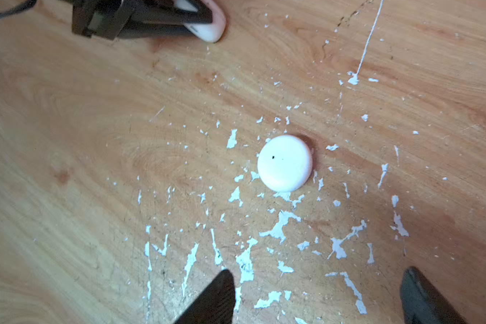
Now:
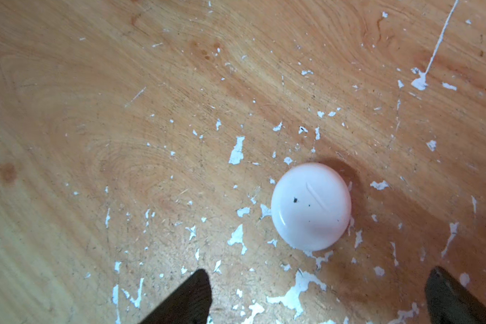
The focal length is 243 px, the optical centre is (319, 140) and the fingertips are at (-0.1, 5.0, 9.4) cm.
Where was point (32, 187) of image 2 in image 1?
[81, 184]
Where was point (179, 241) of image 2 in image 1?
[193, 205]
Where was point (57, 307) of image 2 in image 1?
[102, 265]
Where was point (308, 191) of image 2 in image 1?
[281, 150]
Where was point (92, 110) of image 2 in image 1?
[126, 126]
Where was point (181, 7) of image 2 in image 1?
[187, 53]
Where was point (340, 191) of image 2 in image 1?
[303, 149]
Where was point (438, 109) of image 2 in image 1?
[367, 95]
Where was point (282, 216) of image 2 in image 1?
[264, 171]
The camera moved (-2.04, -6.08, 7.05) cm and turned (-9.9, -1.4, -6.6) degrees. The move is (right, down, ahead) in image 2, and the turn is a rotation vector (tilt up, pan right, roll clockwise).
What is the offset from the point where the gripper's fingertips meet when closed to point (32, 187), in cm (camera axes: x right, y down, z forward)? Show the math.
Match in image 1: (81, 184)
Lens distortion: small
Without the rotation = (81, 184) rotated by (9.9, 1.4, 6.6) degrees = (93, 115)
Parallax in y = 115 − 187 = -72 px
Pixels from centre = 115 − 140 = -25 px
Depth = (focal length × move down − pixels from centre × move ahead) / parallax = (243 × (-6.08) − (-25) × 7.05) / (-72) = (-1477.44 − (-176.25)) / (-72) = -1301.19 / (-72) = 18.1 cm
Right of the camera ≈ -21.4 cm
Down from the camera ≈ 3.3 cm
From the fingertips = (right, down, depth) − fingertips = (-21.4, 3.3, 18.1) − (-0.1, 5.0, 9.4) = (-21.3, -1.7, 8.7) cm
If I closed now, would that point be between the fingertips? no
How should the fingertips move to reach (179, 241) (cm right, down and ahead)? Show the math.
Match in image 1: (193, 205)
Lens distortion: small
Without the rotation = (193, 205) rotated by (9.9, 1.4, 6.6) degrees = (199, 147)
Parallax in y = 147 − 241 = -94 px
Pixels from centre = 147 − 140 = 7 px
Depth = (focal length × move down − pixels from centre × move ahead) / parallax = (243 × (-6.08) − 7 × 7.05) / (-94) = (-1477.44 − 49.35) / (-94) = -1526.79 / (-94) = 16.2 cm
Right of the camera ≈ -9.2 cm
Down from the camera ≈ 6.3 cm
From the fingertips = (right, down, depth) − fingertips = (-9.2, 6.3, 16.2) − (-0.1, 5.0, 9.4) = (-9.1, 1.3, 6.8) cm
If I closed now, would that point be between the fingertips? no
